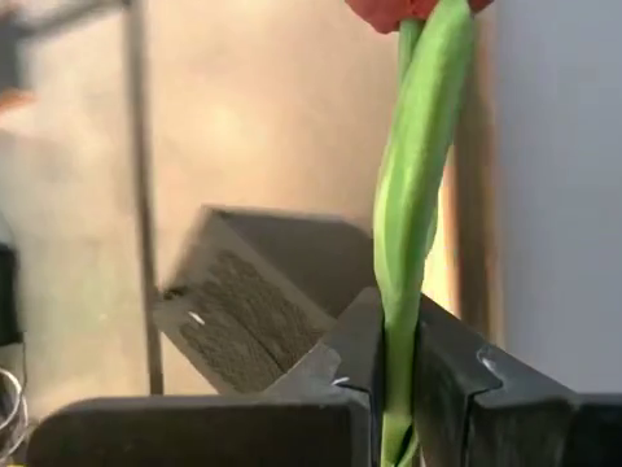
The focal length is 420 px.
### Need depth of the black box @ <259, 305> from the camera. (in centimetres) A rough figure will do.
66

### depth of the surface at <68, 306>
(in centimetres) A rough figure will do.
184

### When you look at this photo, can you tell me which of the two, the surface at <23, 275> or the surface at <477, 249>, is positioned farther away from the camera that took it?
surface at <23, 275>

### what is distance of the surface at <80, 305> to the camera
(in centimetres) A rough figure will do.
179

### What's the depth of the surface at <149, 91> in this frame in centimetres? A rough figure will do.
156

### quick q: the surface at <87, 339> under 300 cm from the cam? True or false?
true

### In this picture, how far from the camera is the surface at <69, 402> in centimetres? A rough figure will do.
185

